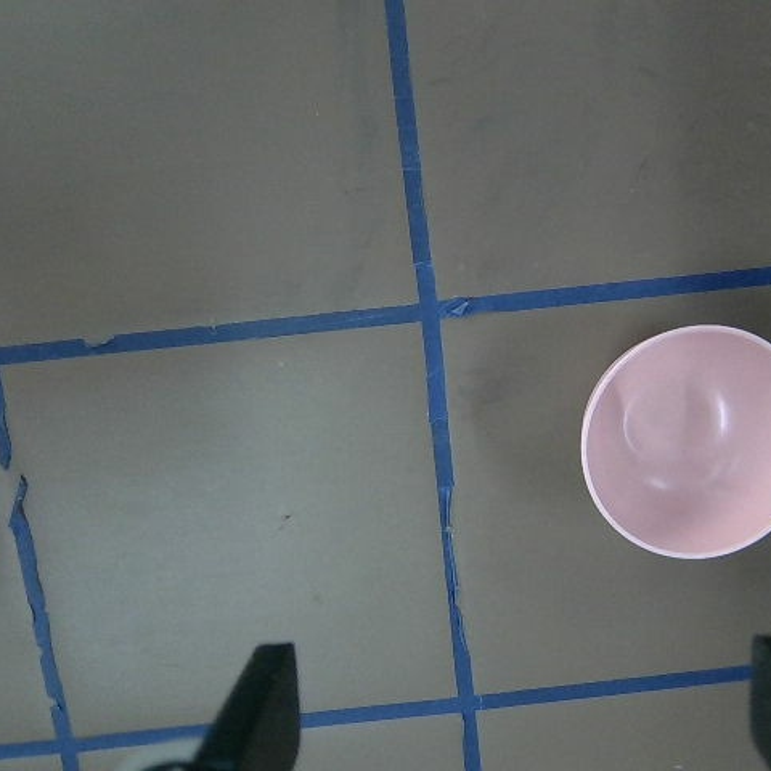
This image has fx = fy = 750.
Distance from the claw tips to the small deep pink bowl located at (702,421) is estimated at 29.4 centimeters.
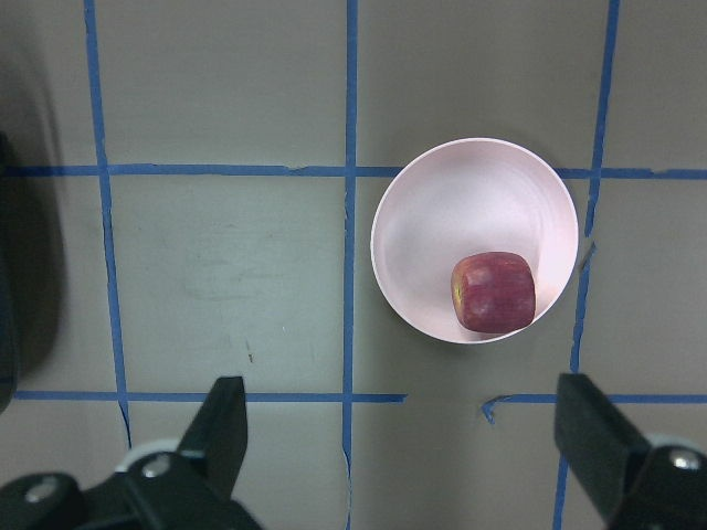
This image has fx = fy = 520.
Distance from the claw tips to the small deep pink bowl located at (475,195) is estimated at 36.9 centimeters.
